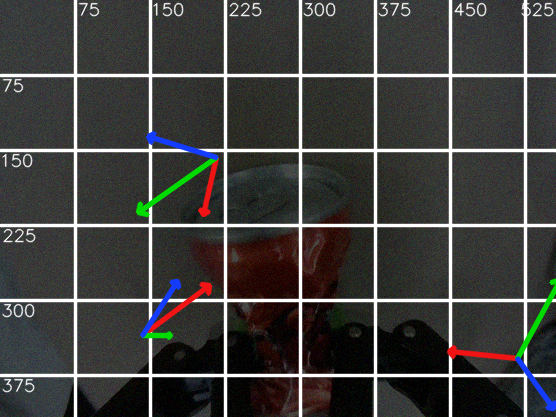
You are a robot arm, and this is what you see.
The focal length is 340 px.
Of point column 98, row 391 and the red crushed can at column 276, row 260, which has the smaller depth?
the red crushed can at column 276, row 260
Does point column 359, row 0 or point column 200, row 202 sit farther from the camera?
point column 200, row 202
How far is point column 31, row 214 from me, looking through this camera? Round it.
approx. 14 centimetres
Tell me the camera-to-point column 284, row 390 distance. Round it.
approx. 10 centimetres
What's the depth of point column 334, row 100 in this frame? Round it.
approx. 12 centimetres
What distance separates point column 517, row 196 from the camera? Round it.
approx. 13 centimetres
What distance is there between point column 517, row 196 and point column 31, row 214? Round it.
approx. 23 centimetres
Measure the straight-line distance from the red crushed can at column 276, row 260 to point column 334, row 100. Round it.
approx. 6 centimetres
